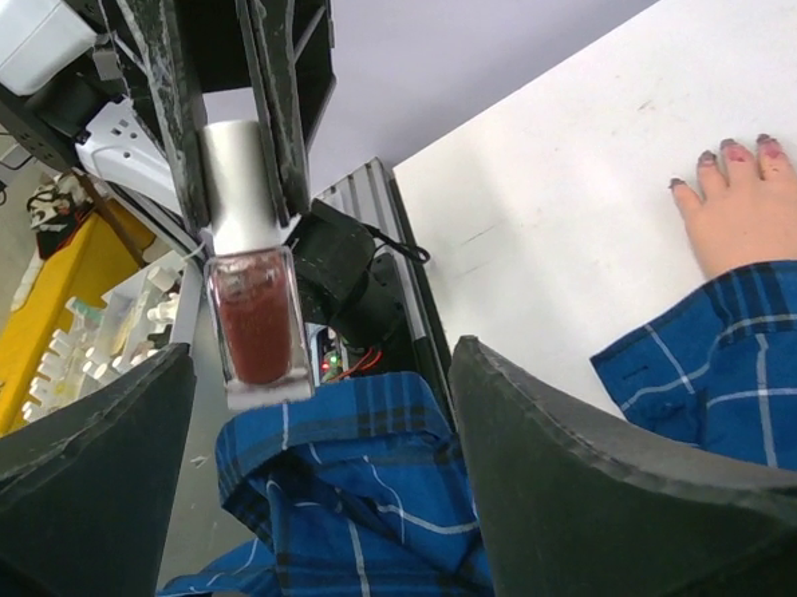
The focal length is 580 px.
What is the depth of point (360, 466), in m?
0.32
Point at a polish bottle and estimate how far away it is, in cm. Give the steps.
Pixel: (252, 283)
Edge pixels: (224, 122), (271, 403)
Span in pixels = sqrt((271 - 224)^2 + (403 - 122)^2) = 285 px
Physical span: about 6.4 cm
Distance = focal length * physical span / span in pixels = 580 * 6.4 / 285 = 13.0 cm
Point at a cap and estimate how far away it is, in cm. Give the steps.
Pixel: (244, 222)
Edge pixels: (228, 122), (249, 250)
Span in pixels = sqrt((249 - 228)^2 + (250 - 122)^2) = 130 px
Physical span: about 2.9 cm
Distance = focal length * physical span / span in pixels = 580 * 2.9 / 130 = 12.9 cm
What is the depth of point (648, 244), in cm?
44.6
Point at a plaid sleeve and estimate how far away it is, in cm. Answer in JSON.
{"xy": [737, 375], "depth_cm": 30.6}
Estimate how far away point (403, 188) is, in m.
0.71
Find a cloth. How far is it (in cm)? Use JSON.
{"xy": [343, 473], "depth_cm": 32.6}
